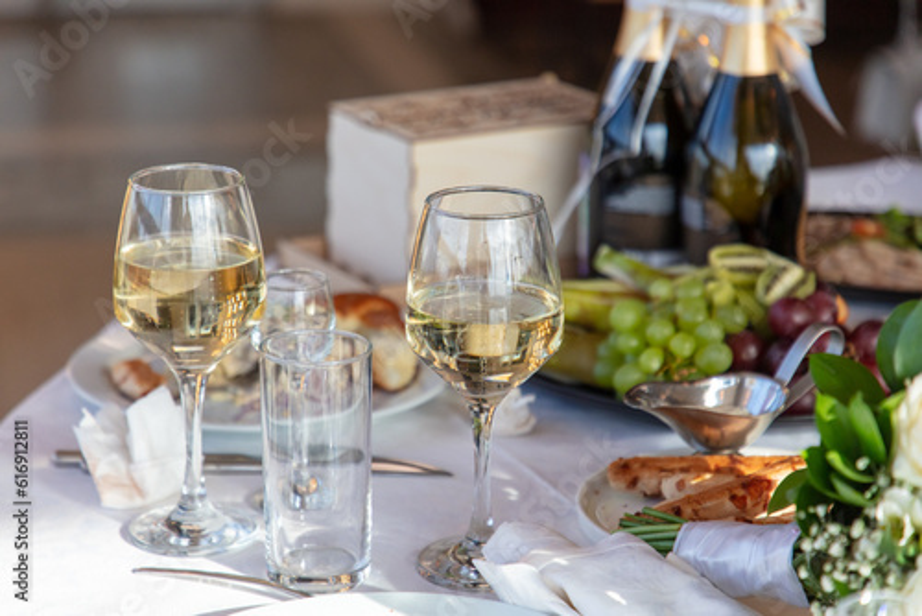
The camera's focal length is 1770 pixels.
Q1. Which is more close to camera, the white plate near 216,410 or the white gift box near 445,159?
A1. the white plate

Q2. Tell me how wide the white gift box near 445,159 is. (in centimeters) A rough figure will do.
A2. 22 cm

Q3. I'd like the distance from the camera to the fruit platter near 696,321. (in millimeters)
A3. 1092 mm

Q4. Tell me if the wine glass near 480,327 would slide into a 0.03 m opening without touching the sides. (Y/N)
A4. N

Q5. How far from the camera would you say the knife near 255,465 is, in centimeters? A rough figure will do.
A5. 102 cm

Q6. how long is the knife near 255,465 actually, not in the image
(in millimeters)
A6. 230 mm

